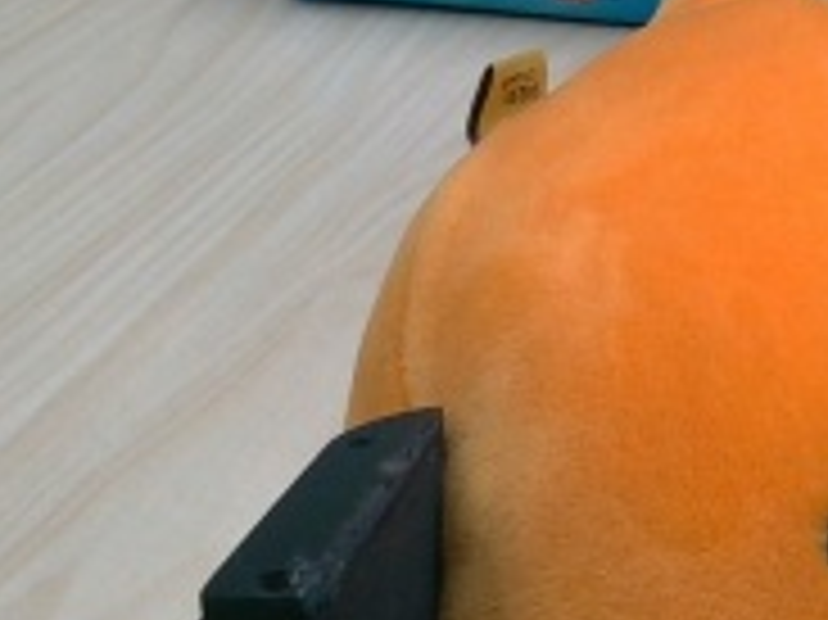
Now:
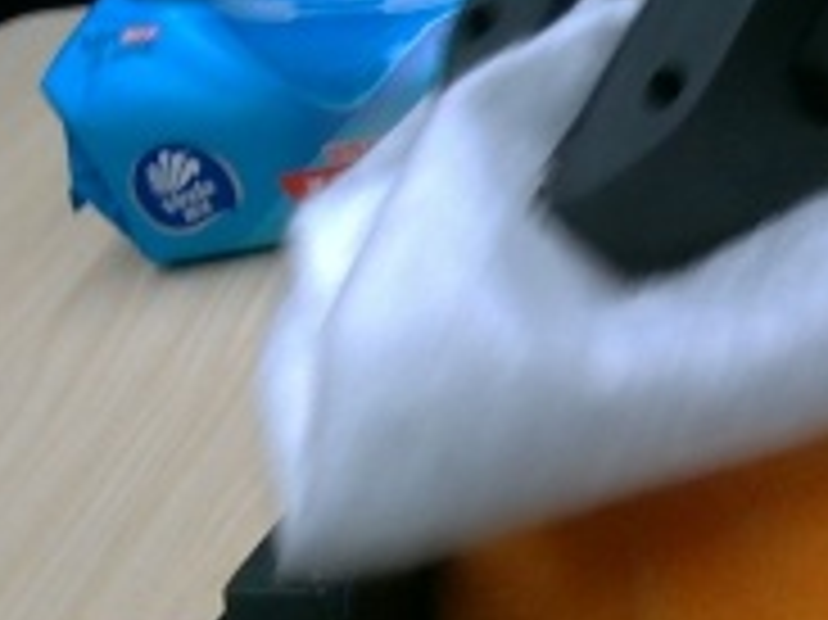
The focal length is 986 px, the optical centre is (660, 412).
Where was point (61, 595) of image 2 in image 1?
[184, 252]
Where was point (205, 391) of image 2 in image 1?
[345, 111]
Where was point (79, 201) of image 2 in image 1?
out of view
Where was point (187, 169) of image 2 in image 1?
out of view
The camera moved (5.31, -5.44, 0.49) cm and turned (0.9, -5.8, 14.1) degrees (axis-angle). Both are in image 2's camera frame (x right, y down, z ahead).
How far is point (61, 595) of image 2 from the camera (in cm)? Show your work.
Match in image 1: (184, 252)
Lens distortion: small
With the camera's turn undone = (184, 252) rotated by (-0.9, 5.8, -14.1) degrees = (280, 378)
Disparity in x = 280 - 61 = 219 px
Pixels from centre = 280 - 660 = -380 px
Depth = (focal length · move right - pixels from centre · move ahead) / disparity = (986 · 5.31 - (-380) · 0.49) / 219 = (5235.66 - (-186.2)) / 219 = 5421.86 / 219 = 24.8 cm
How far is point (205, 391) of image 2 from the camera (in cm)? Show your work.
Match in image 1: (345, 111)
Lens distortion: small
With the camera's turn undone = (345, 111) rotated by (-0.9, 5.8, -14.1) degrees = (393, 207)
Disparity in x = 393 - 205 = 188 px
Pixels from centre = 393 - 660 = -267 px
Depth = (focal length · move right - pixels from centre · move ahead) / disparity = (986 · 5.31 - (-267) · 0.49) / 188 = (5235.66 - (-130.83)) / 188 = 5366.49 / 188 = 28.5 cm
